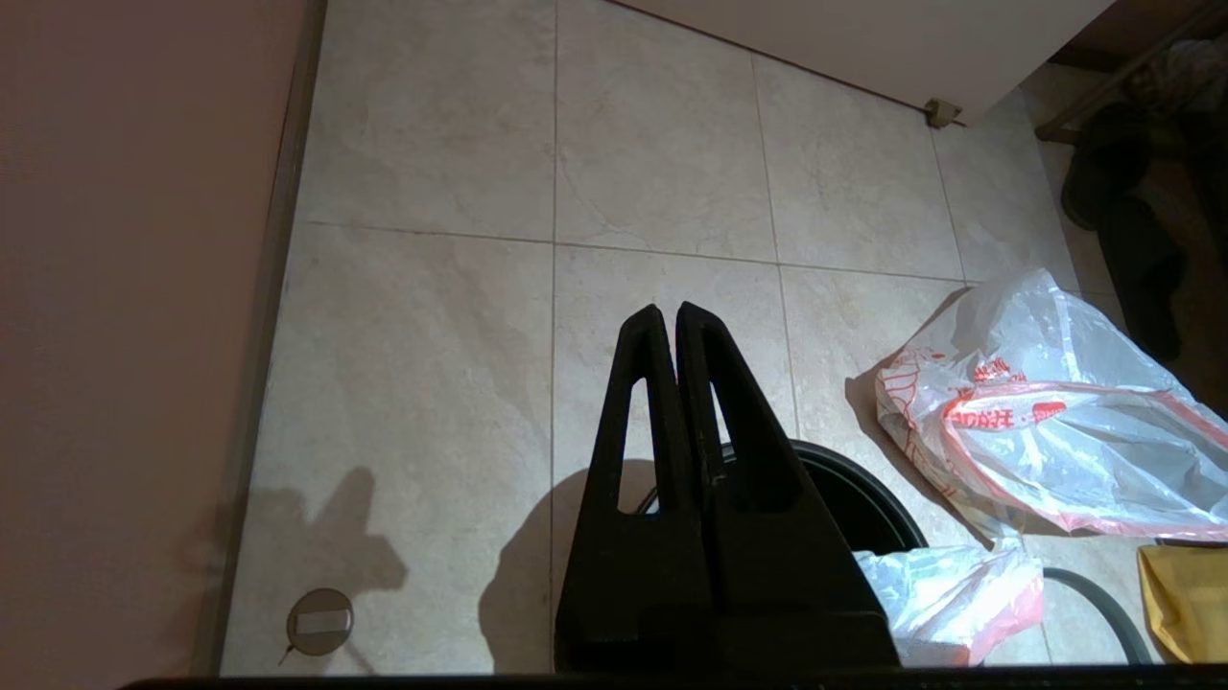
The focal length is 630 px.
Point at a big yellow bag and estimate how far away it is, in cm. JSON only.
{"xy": [1183, 571], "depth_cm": 75.8}
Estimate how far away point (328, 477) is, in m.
0.645
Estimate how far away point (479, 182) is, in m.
0.809
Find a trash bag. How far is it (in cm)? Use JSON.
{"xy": [1055, 432], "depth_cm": 69.3}
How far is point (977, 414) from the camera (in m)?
0.669
